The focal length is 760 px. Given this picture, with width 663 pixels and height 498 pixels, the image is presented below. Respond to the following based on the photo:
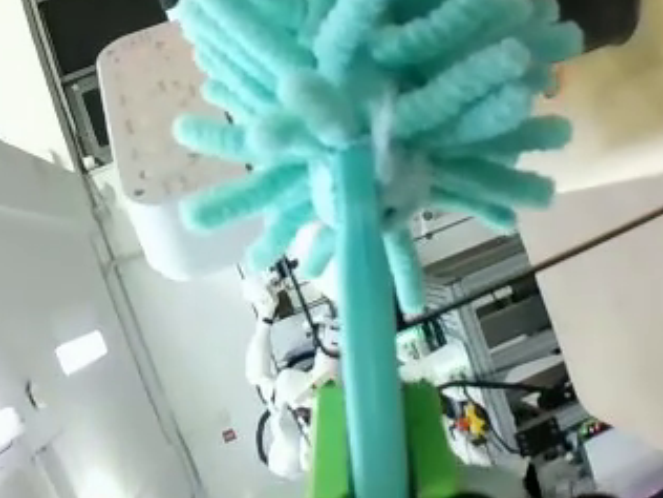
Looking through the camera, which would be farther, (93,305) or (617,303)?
(93,305)

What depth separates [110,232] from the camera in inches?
220.22

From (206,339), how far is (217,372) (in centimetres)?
28.6

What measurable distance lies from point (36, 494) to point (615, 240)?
290.1 centimetres

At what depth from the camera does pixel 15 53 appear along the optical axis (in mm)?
4854

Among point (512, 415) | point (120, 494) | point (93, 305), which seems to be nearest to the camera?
point (512, 415)

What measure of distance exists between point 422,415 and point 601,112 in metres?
0.32

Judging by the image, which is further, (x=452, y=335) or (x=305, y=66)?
(x=452, y=335)

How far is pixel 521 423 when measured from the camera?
2.35 m

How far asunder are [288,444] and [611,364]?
144.2 centimetres

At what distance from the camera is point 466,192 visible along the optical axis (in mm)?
152

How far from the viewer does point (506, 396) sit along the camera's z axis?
2.27 meters

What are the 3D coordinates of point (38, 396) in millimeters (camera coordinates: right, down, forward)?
(-1394, 721, 3440)

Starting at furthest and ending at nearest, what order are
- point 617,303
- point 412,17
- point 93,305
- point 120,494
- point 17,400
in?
point 93,305
point 120,494
point 17,400
point 617,303
point 412,17

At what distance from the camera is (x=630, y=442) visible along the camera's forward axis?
2.30 m

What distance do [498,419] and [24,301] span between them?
2530 mm

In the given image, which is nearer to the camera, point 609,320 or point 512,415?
point 609,320

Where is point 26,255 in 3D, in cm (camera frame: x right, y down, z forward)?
(-166.5, 4.8, 394.7)

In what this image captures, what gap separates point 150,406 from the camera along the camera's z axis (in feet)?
17.49

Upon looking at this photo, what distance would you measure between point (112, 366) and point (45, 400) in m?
1.30

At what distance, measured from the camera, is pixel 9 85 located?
4872mm

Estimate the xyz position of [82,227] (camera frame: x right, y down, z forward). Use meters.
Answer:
(-1.777, -0.139, 5.264)

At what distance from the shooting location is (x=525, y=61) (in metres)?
0.14
